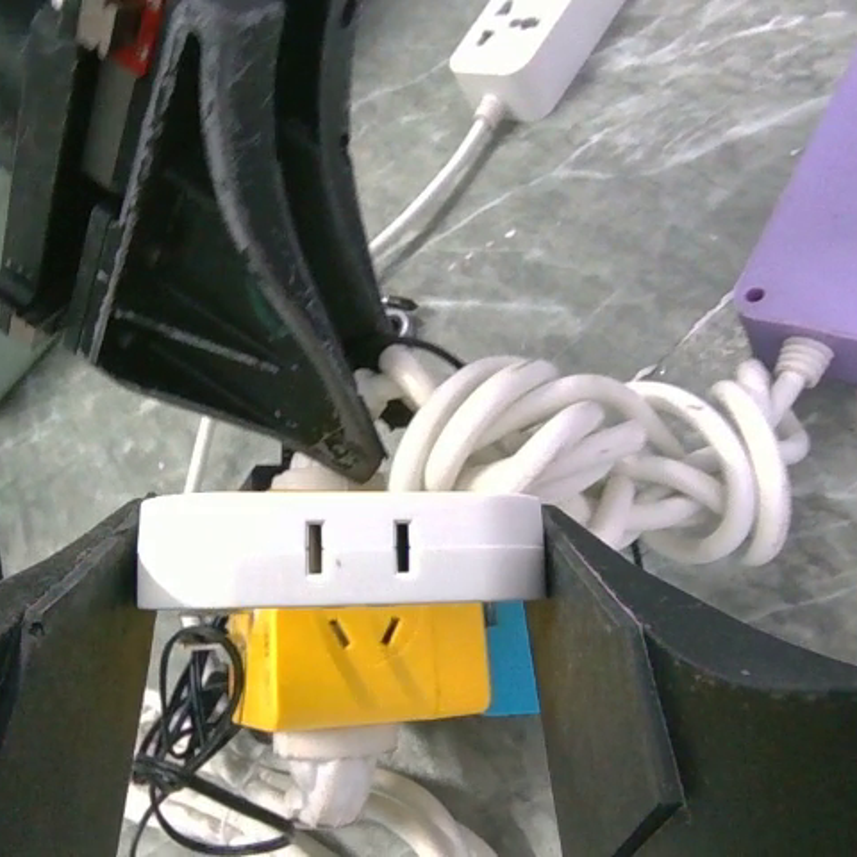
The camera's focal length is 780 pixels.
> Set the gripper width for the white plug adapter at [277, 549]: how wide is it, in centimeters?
1.6 cm, roughly.
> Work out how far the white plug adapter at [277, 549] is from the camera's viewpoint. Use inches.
Roughly 4.3 in from the viewpoint.
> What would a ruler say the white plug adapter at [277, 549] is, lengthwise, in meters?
Estimated 0.061 m.
